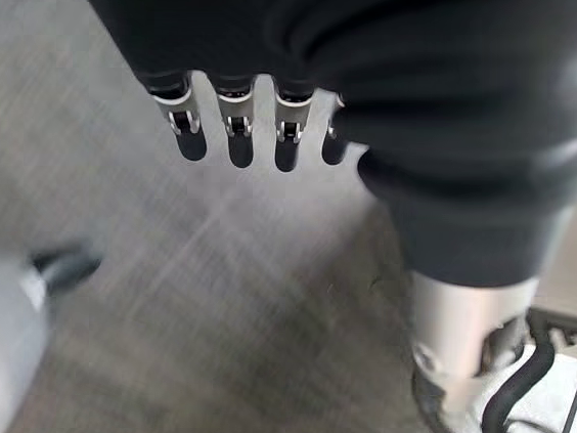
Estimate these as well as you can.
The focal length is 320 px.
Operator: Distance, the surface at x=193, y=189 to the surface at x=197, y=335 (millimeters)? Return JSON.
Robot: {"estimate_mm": 314}
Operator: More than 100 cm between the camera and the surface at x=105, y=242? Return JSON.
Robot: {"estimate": false}
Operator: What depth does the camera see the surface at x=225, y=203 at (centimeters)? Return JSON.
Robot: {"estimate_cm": 71.0}
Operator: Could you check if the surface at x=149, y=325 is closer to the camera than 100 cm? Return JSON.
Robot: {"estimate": true}
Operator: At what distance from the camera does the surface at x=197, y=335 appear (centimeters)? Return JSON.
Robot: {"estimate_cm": 68.9}
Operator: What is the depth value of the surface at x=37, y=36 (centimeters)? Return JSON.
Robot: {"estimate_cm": 53.6}
